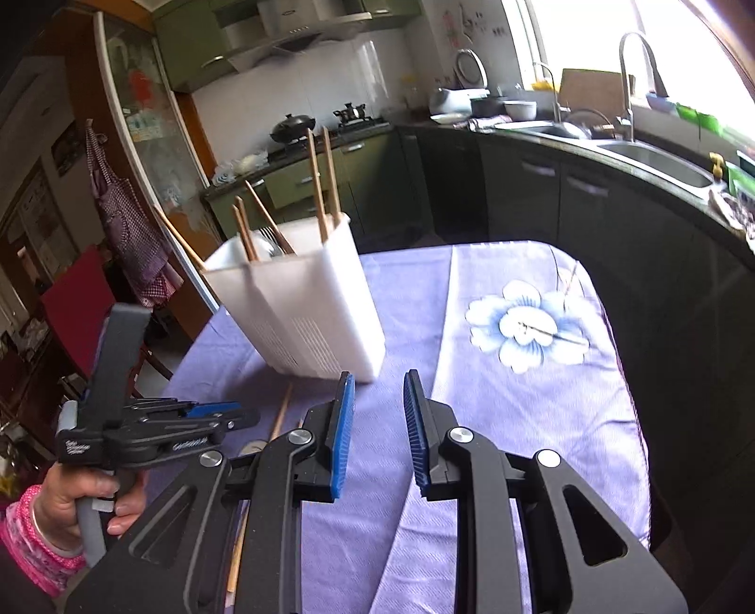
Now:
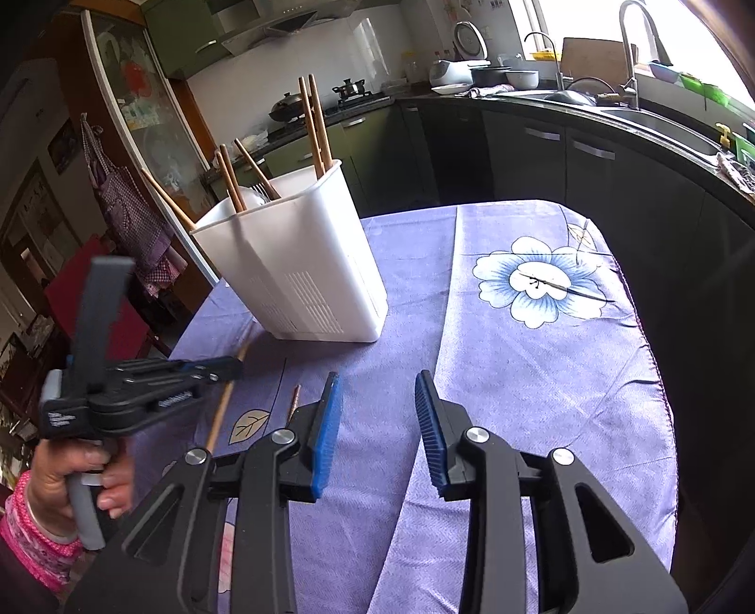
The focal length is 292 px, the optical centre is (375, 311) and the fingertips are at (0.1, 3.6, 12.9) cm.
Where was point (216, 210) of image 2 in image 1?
[225, 251]
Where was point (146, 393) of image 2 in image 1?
[161, 434]
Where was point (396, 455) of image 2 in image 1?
[391, 486]
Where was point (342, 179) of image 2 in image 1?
[348, 232]
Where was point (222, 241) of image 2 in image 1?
[232, 284]
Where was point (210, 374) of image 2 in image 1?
[227, 422]
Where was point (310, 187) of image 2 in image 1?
[321, 248]
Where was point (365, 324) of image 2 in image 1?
[364, 367]
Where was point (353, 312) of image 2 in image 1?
[353, 356]
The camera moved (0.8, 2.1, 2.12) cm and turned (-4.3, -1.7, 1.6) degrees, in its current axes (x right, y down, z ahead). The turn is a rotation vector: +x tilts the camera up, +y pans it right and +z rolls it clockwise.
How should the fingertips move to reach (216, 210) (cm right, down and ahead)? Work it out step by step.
Match in image 1: (225, 251)
Lens distortion: too large to triangulate
Depth by eye ≈ 24.6 cm
Right of the camera ≈ -15.8 cm
Down from the camera ≈ -10.1 cm
From the fingertips = (right, down, depth) - fingertips = (-15.8, -10.1, 24.6) - (0.1, 3.6, 12.9) = (-15.9, -13.7, 11.7) cm
Between the fingers? no
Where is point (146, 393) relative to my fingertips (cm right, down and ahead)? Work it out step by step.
Match in image 1: (161, 434)
Lens distortion: too large to triangulate
Depth by eye ≈ 12.1 cm
Right of the camera ≈ -12.8 cm
Down from the camera ≈ 4.6 cm
From the fingertips = (right, down, depth) - fingertips = (-12.8, 4.6, 12.1) - (0.1, 3.6, 12.9) = (-12.9, 1.0, -0.8) cm
Between the fingers? no
